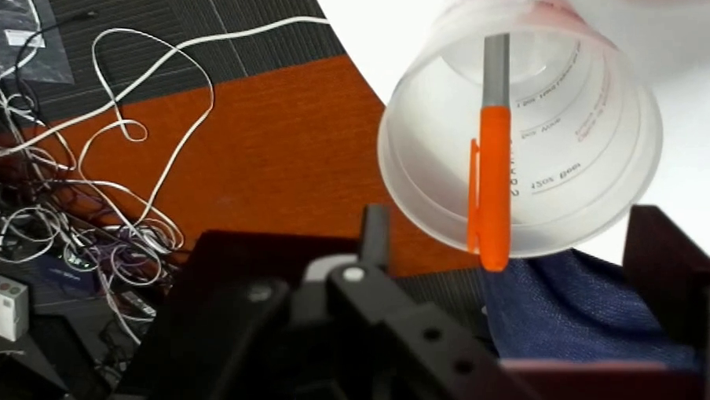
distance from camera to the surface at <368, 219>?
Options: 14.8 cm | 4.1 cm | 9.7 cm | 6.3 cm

14.8 cm

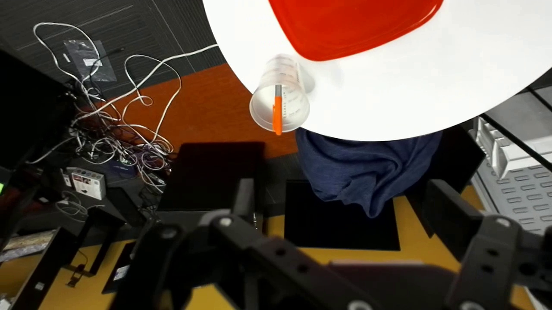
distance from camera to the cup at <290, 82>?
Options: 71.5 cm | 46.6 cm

46.6 cm

